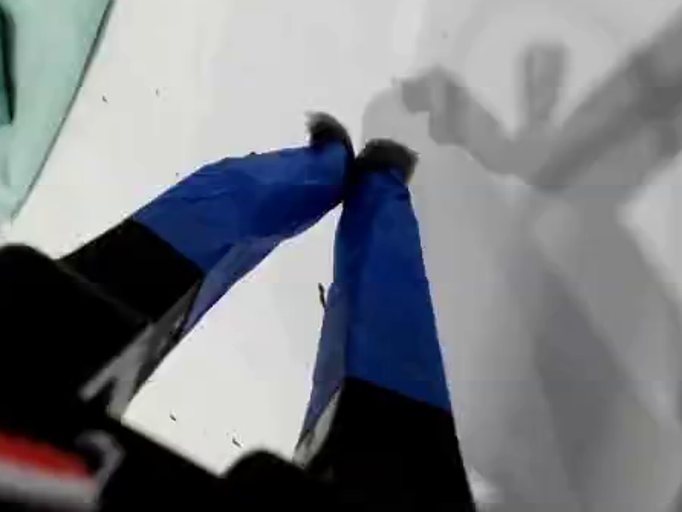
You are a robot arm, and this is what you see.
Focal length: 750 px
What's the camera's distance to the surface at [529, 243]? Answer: 166 millimeters
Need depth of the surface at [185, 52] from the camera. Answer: 230 millimeters
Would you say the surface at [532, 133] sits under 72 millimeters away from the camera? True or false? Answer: false
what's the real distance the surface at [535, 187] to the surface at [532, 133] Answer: 12 millimeters
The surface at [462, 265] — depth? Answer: 179 millimeters
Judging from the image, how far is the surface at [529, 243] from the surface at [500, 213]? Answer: 10 millimeters
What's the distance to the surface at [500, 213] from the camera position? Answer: 170 millimeters
